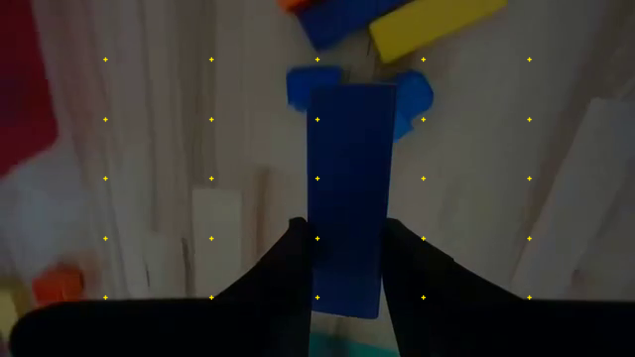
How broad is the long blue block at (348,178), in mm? About 24 mm.
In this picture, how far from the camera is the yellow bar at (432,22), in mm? About 189 mm.
